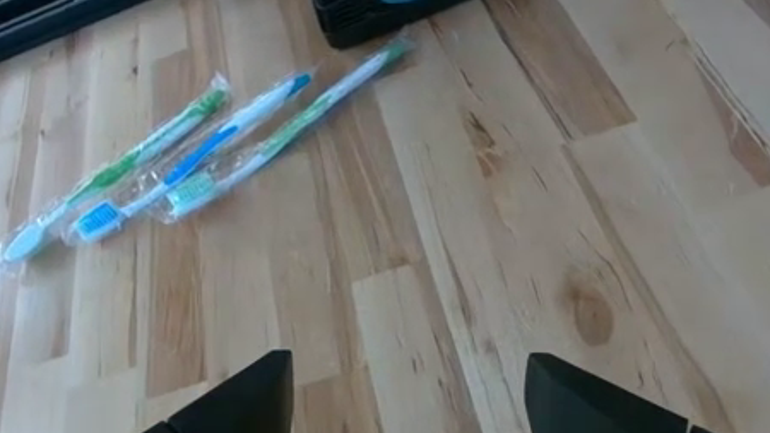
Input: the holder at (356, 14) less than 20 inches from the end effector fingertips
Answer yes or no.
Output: Yes
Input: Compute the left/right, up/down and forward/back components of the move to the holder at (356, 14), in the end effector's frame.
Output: Left: 0.8 inches, up: 4.1 inches and forward: 12.6 inches
